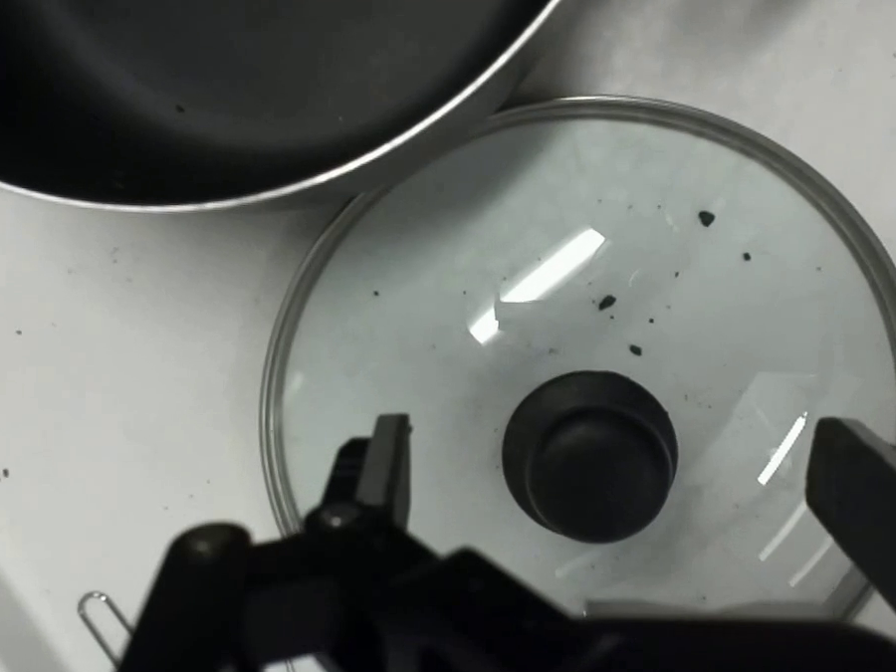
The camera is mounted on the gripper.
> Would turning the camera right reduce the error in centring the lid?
yes
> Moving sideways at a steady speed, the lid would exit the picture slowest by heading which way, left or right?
left
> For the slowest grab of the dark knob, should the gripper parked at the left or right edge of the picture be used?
left
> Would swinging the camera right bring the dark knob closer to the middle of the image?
yes
